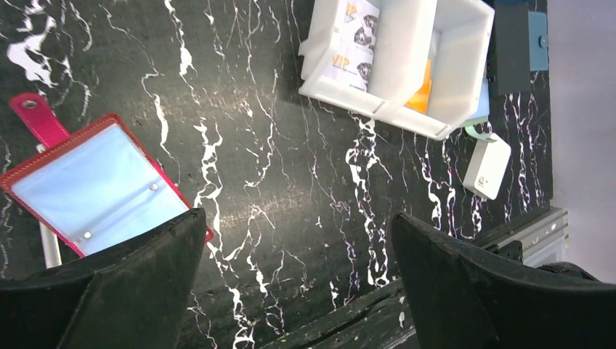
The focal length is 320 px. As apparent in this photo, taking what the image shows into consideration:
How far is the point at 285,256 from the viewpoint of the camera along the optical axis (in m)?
0.39

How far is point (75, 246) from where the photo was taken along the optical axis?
28.3 centimetres

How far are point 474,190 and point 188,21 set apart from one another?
50.4 cm

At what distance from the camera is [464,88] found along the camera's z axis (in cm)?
42.3

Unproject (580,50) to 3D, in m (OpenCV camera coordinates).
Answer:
(0.550, -0.251, 0.614)

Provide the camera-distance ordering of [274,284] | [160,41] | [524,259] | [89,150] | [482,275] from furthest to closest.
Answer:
[524,259] > [274,284] > [160,41] > [89,150] > [482,275]

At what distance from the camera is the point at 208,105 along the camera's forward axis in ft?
1.09

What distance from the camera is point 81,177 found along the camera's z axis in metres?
0.28

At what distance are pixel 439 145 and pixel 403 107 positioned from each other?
143 millimetres

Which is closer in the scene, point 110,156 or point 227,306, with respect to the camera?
point 110,156

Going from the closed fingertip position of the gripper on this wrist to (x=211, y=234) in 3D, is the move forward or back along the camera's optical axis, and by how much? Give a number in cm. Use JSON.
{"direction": "forward", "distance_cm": 19.5}

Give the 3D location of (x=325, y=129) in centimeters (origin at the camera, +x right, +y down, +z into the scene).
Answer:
(2.9, -6.2, 40.3)

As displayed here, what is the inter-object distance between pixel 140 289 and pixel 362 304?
42.7 centimetres

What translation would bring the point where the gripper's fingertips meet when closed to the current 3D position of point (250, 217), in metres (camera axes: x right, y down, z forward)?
(-0.057, 0.029, 0.217)

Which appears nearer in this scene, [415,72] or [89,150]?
[89,150]

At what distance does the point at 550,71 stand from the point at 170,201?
78.7 centimetres

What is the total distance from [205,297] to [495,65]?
56.4 centimetres

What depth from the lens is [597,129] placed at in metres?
0.62

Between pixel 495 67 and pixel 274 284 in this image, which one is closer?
pixel 274 284

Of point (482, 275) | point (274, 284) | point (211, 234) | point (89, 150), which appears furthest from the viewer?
point (274, 284)

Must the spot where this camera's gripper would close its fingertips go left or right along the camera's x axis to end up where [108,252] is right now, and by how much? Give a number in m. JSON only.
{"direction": "left", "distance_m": 0.054}

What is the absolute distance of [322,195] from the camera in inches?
16.12

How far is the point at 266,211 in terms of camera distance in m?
0.38

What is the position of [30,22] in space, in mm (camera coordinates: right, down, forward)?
(-228, -130, 260)

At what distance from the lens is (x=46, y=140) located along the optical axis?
0.26 metres

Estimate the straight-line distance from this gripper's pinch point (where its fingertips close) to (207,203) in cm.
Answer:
21.7
